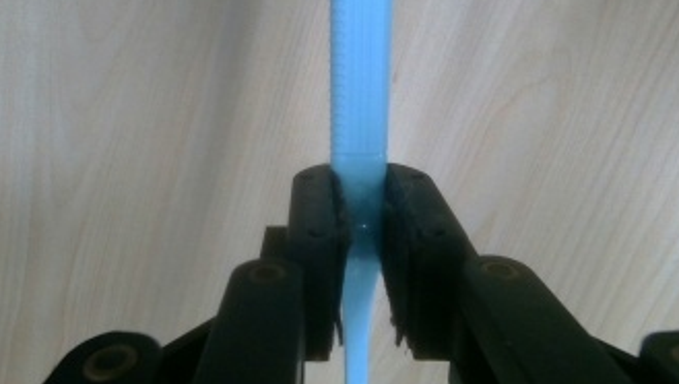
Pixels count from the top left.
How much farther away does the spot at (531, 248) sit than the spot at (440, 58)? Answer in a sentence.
From the viewpoint, the spot at (531, 248) is farther than the spot at (440, 58) by approximately 1.6 inches.
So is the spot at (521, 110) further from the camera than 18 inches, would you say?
No
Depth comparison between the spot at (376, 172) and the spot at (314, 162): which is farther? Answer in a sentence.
Comparing the spot at (376, 172) with the spot at (314, 162), the object at greater depth is the spot at (314, 162).
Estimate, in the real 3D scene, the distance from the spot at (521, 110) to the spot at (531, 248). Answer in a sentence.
The spot at (531, 248) lies at a distance from the spot at (521, 110) of about 2.9 inches.
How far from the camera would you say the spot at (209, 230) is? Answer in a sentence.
From the lens, the spot at (209, 230) is about 8.3 inches away.
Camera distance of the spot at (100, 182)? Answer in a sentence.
In camera coordinates, the spot at (100, 182) has a depth of 7.7 inches.
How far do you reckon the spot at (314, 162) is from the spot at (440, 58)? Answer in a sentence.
In the real scene, the spot at (314, 162) and the spot at (440, 58) are separated by 2.8 inches, point to point.
